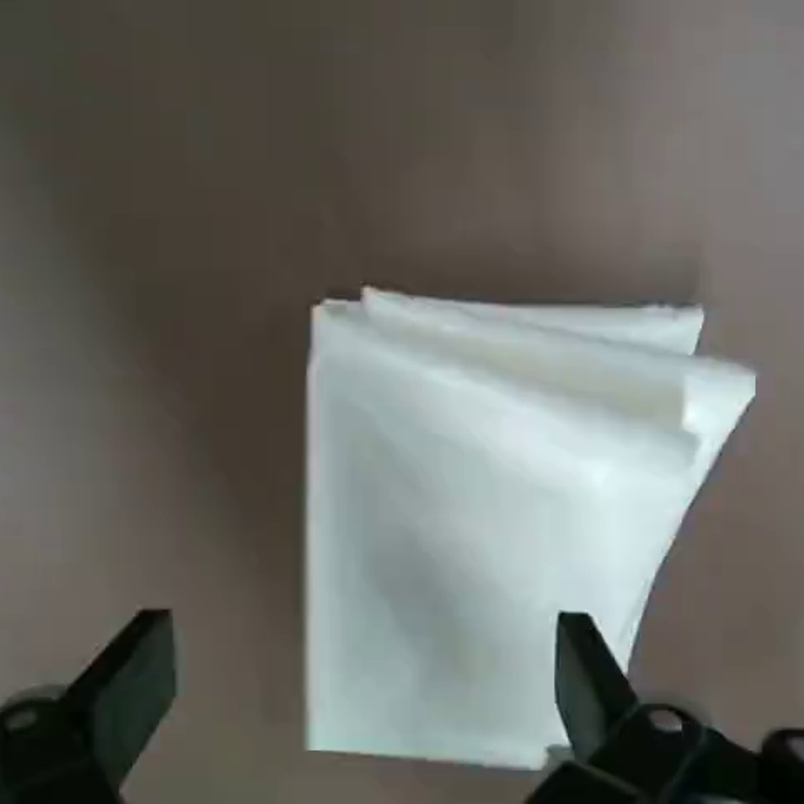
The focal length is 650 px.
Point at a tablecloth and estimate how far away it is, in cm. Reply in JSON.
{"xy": [510, 520], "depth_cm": 31.9}
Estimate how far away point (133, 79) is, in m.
0.23
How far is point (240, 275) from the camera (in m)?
0.27
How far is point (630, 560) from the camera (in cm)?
33.6
